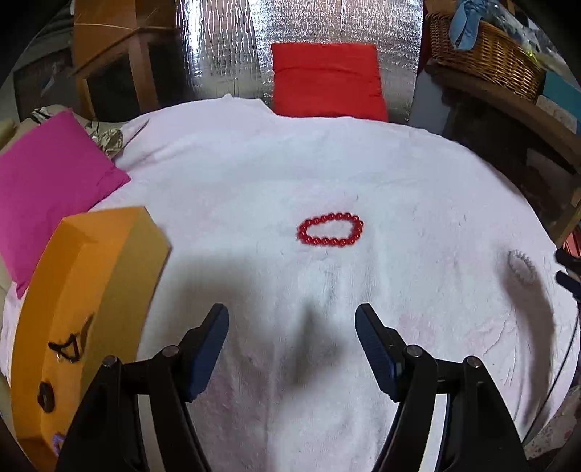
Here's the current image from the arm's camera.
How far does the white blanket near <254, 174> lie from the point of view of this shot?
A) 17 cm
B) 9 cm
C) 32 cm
C
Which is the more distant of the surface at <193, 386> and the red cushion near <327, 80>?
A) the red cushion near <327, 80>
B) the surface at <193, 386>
A
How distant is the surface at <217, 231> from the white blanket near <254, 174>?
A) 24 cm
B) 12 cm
B
